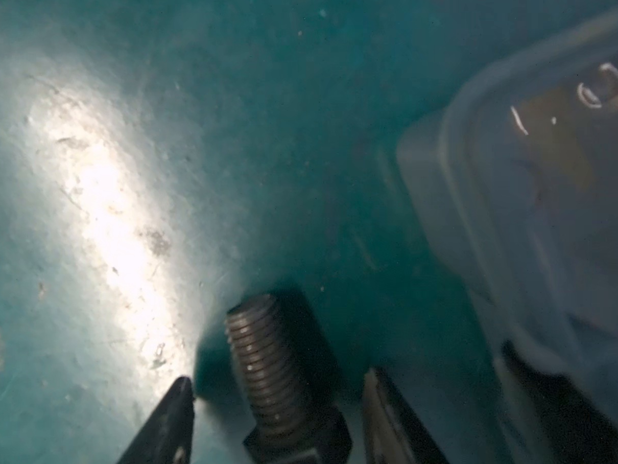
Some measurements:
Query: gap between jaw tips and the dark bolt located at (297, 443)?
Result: 1.2 cm.
